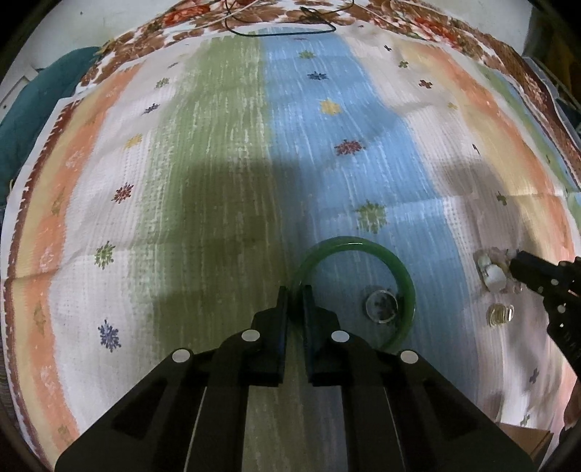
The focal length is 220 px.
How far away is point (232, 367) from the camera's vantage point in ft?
0.191

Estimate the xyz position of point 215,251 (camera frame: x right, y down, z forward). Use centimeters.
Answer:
(-4.7, 0.7, 12.7)

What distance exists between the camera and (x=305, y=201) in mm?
138

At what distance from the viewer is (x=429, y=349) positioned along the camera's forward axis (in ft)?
0.344

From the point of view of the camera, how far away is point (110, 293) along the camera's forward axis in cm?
11.2

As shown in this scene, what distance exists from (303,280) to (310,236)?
2.6 centimetres

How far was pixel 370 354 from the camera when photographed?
0.064 m

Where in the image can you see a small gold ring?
[500, 313]

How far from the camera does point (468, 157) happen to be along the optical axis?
0.489ft

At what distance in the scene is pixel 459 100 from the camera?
194 mm

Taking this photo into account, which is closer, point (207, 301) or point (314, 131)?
point (207, 301)

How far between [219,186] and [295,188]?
51mm

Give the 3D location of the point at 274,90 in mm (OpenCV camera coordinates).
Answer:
(-19, -144, 181)

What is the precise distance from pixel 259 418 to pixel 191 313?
0.233 feet

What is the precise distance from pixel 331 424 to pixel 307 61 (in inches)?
13.14

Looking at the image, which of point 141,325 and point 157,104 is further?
point 157,104

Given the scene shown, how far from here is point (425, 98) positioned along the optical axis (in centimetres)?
18.1

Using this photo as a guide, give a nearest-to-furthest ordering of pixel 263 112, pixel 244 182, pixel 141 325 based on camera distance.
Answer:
pixel 141 325 → pixel 244 182 → pixel 263 112

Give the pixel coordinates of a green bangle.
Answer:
[396, 264]

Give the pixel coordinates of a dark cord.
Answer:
(283, 34)
